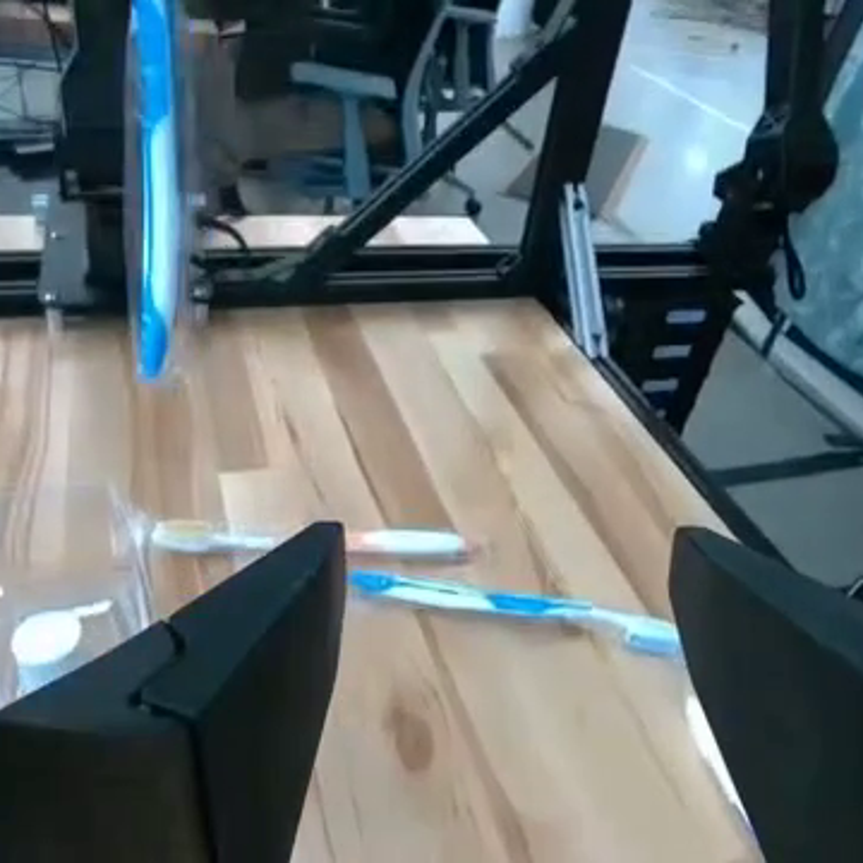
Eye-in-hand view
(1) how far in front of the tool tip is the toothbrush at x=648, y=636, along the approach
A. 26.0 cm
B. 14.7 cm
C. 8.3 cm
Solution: A
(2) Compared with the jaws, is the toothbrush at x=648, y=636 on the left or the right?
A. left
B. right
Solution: B
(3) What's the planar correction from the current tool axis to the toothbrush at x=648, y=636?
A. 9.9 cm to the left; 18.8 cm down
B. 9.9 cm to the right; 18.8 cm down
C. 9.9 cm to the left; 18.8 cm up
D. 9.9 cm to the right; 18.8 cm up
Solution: B
